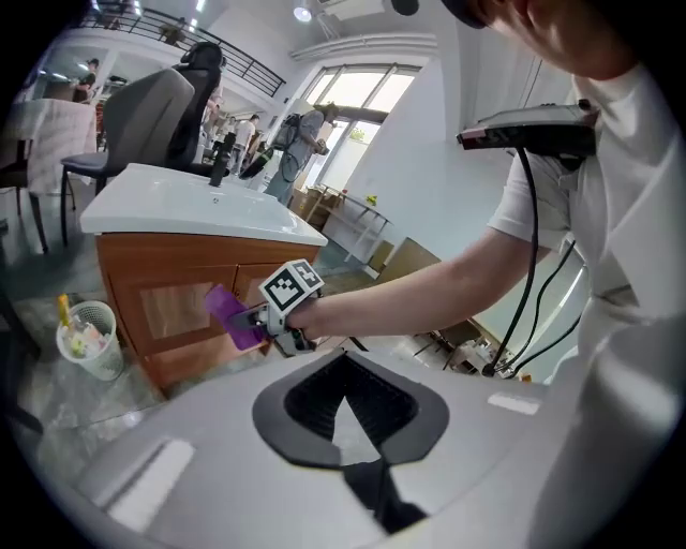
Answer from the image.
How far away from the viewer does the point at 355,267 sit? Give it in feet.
7.7 feet
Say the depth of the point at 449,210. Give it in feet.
6.9 feet
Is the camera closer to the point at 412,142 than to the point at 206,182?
No
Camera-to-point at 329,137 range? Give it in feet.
10.6 feet
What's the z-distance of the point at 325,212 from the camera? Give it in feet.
9.4 feet
